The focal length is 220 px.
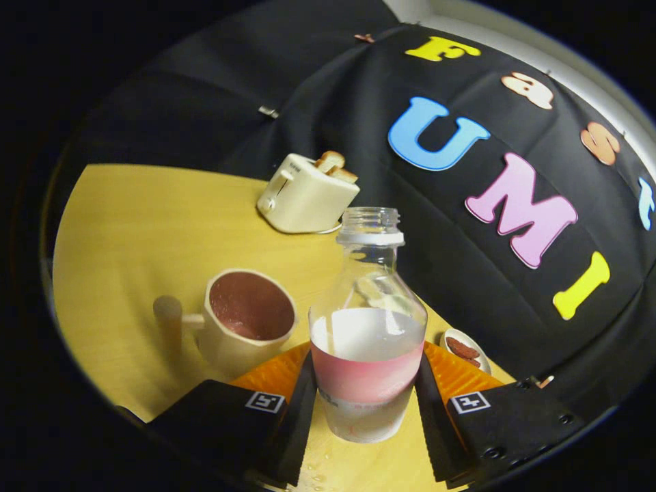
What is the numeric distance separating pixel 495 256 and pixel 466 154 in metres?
0.395

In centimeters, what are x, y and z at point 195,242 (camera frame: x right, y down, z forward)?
(-22.5, -1.0, 32.8)

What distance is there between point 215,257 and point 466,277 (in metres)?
0.679

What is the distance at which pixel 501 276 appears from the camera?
0.539 m

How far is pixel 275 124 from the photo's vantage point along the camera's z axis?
35.77 inches

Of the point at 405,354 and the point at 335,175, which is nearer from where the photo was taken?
the point at 405,354

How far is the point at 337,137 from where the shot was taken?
31.72 inches

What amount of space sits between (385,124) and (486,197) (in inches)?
18.51

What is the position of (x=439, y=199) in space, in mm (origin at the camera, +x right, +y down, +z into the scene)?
(346, -176, 632)

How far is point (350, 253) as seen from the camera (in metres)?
0.103

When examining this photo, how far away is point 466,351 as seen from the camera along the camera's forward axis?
342 millimetres

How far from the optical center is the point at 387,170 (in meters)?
0.717

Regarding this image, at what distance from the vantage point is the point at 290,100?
0.850m

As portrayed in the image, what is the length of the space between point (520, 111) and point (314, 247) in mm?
893

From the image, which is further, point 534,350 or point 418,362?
point 534,350

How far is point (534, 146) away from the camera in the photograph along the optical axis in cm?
42.8

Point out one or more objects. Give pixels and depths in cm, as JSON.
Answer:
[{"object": "open bottle", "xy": [366, 327], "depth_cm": 9.0}, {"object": "cup", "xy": [246, 321], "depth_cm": 20.9}]
